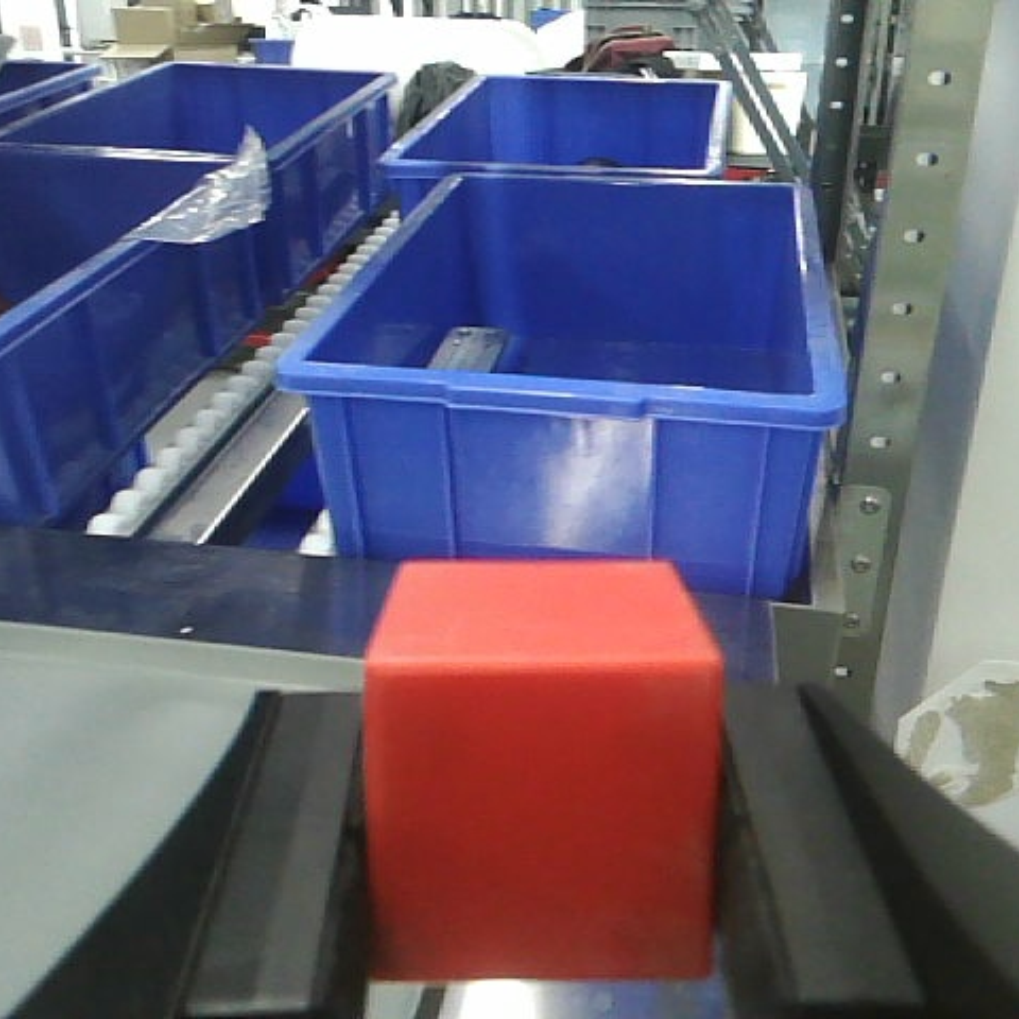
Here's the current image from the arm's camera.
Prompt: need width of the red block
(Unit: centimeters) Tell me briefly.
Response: Around 3.4 centimetres across.

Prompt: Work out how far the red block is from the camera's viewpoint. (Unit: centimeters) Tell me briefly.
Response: Close to 9.4 centimetres.

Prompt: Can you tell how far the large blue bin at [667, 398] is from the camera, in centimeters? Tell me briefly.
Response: The depth is 60.1 centimetres.

